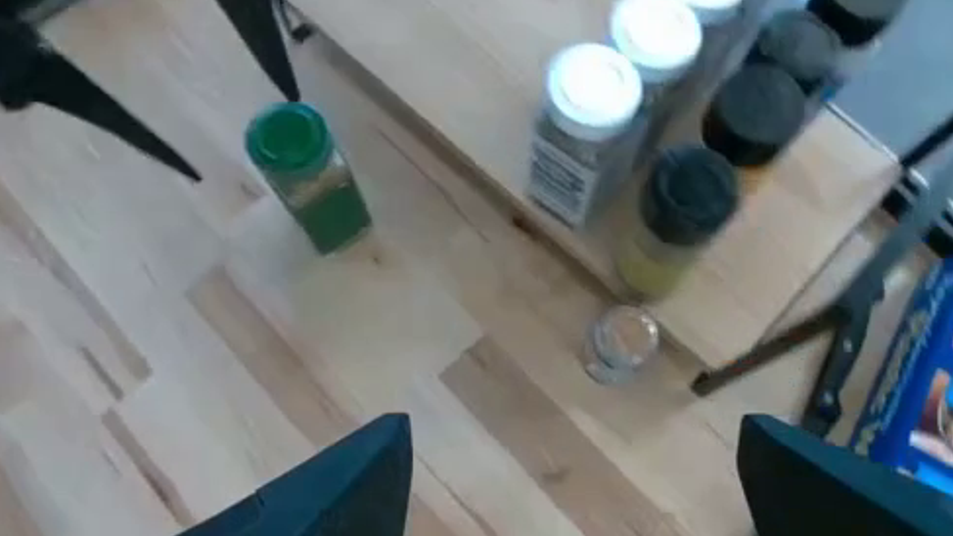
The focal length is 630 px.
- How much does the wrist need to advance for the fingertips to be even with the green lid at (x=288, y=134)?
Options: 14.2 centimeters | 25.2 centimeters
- 25.2 centimeters
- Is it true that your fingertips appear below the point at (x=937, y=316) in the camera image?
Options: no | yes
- yes
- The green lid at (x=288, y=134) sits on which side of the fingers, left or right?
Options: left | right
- left
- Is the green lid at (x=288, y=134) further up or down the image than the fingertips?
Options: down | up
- up
